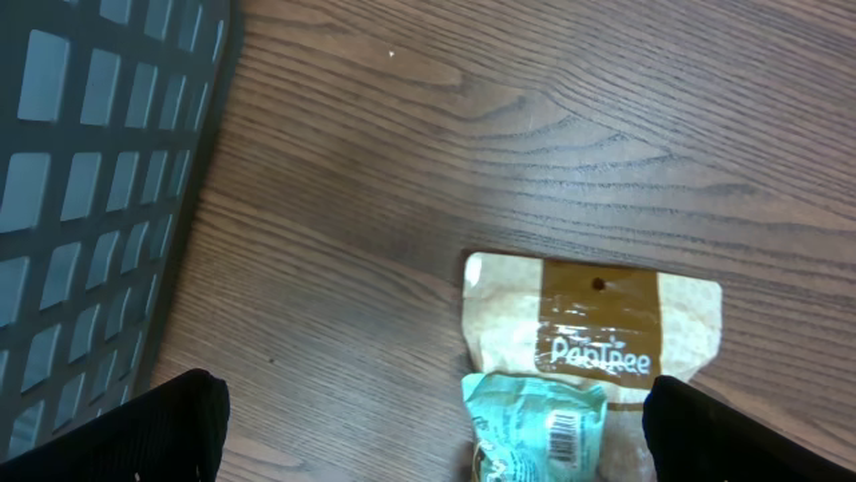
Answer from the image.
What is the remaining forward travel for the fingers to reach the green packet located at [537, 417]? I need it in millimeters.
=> about 103mm
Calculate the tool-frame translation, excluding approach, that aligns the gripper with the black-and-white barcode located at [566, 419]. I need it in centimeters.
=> right: 7.5cm, down: 11.8cm
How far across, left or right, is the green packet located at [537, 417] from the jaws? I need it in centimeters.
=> right: 6.0cm
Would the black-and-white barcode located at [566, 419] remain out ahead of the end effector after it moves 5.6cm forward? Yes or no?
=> yes
